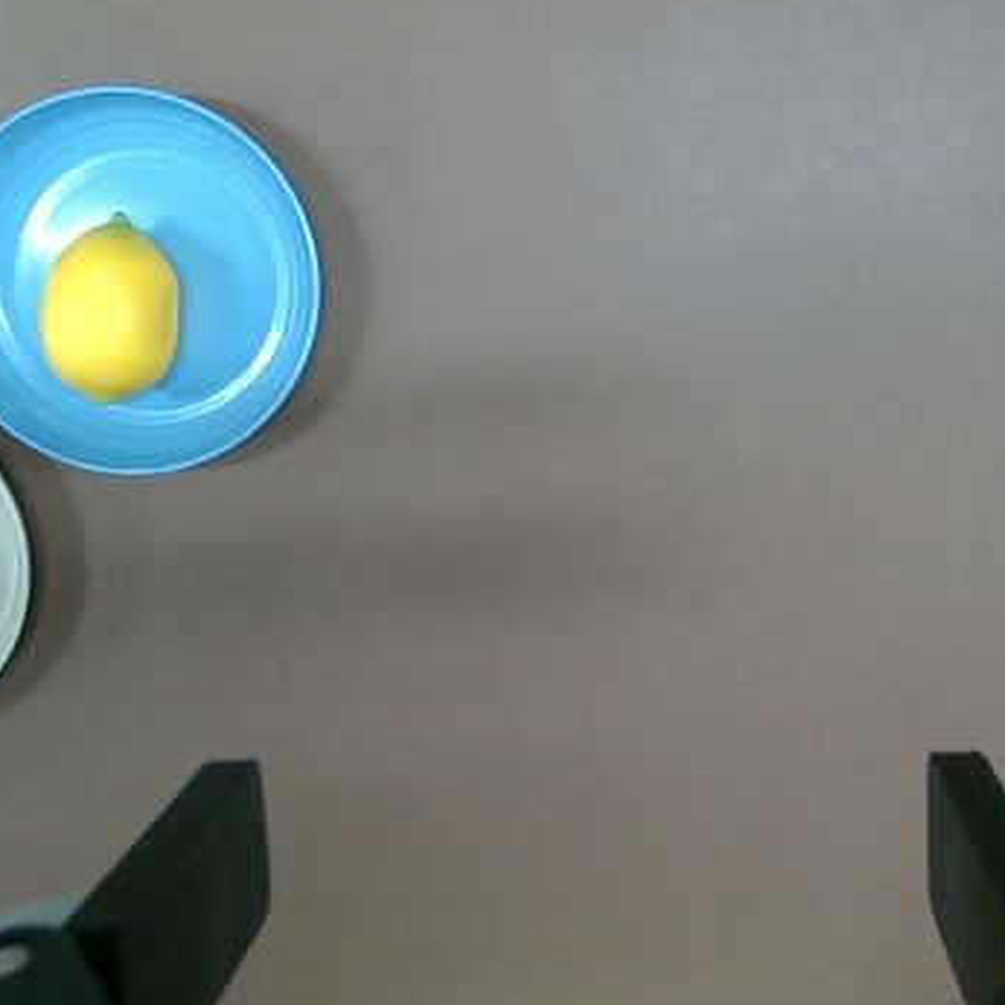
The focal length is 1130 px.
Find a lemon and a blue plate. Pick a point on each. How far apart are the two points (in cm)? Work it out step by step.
Lemon: pixel (115, 295), depth ≈ 53.7 cm
Blue plate: pixel (94, 152), depth ≈ 58.1 cm
Gap across the image ≈ 8.3 cm
Depth gap = 58.1 − 53.7 = 4.4 cm
Distance = √(gap across the image² + depth gap²) = √(8.3² + 4.4²) = 9.4 cm
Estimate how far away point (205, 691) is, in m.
0.62
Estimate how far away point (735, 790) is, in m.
0.63
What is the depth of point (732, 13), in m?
0.59
